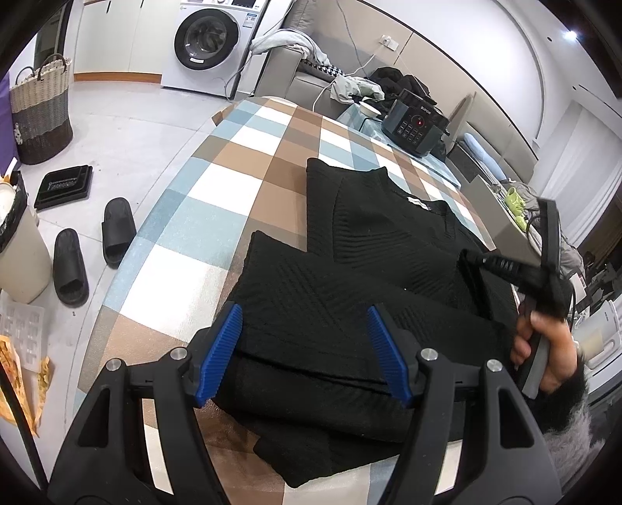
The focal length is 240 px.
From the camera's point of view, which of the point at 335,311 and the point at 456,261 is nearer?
the point at 335,311

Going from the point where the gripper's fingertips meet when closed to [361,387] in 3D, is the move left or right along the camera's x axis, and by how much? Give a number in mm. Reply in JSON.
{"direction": "right", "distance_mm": 39}

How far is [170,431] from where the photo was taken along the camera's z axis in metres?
0.041

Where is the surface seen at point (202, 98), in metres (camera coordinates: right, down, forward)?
(-0.836, -1.225, 1.574)

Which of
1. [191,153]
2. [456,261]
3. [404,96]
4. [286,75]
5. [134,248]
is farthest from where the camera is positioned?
[286,75]

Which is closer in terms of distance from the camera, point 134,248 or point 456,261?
point 134,248

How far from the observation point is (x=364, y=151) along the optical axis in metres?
0.491

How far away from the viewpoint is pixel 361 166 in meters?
0.431

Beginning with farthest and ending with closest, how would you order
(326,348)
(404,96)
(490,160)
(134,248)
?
(490,160)
(404,96)
(134,248)
(326,348)

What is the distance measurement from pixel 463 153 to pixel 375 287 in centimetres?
301.9

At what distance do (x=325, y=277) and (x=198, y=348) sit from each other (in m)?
0.122

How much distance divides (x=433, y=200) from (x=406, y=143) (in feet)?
2.239

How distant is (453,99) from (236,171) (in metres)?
3.356

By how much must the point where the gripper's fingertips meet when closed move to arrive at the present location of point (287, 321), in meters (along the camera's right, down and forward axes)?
(-0.011, 0.015, 0.022)

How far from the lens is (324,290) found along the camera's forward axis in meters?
0.180

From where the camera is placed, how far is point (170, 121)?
1.237 metres

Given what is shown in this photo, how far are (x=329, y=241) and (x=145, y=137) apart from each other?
139.6 centimetres

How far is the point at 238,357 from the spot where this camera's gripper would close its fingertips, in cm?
4.9

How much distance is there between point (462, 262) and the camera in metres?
0.319

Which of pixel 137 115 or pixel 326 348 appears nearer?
pixel 326 348

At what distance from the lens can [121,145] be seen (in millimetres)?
951

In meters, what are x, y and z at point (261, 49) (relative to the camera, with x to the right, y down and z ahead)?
(-0.279, -1.314, 1.170)

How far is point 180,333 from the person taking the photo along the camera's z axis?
0.523 feet

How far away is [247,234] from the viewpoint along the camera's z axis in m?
0.244

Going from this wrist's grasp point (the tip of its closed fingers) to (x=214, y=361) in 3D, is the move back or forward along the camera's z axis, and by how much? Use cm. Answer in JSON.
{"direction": "back", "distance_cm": 5.2}

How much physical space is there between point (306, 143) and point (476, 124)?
336.1 centimetres

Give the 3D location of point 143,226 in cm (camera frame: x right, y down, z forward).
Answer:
(-15.9, -2.0, 19.8)
